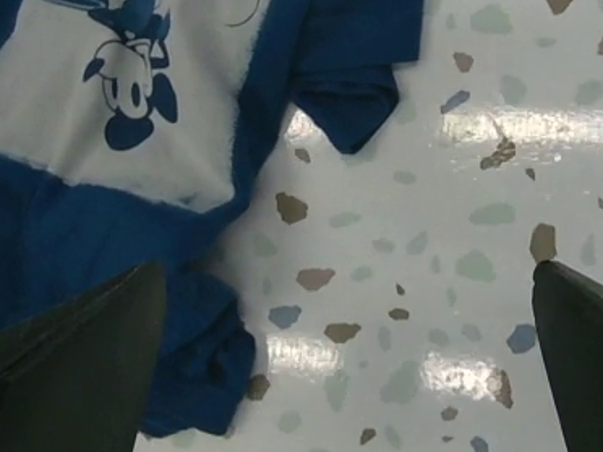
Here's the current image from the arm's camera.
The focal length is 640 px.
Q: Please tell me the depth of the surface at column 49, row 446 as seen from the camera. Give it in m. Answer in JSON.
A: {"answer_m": 0.098}
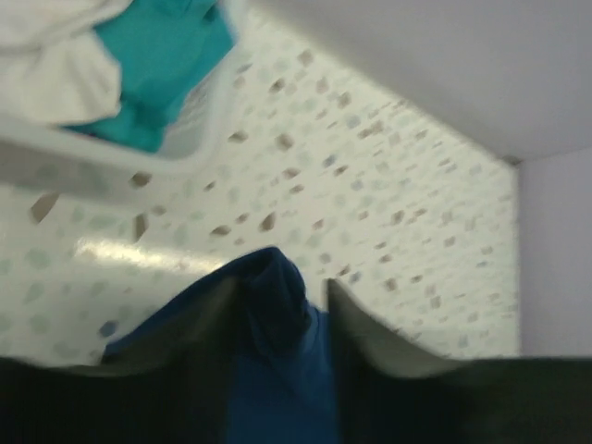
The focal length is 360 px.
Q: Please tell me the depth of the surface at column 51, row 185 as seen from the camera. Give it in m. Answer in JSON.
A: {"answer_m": 0.289}
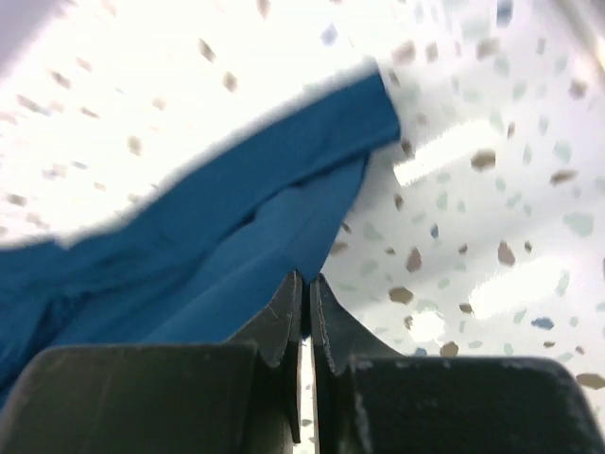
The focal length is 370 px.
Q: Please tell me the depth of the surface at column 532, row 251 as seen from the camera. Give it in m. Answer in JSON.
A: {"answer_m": 0.301}
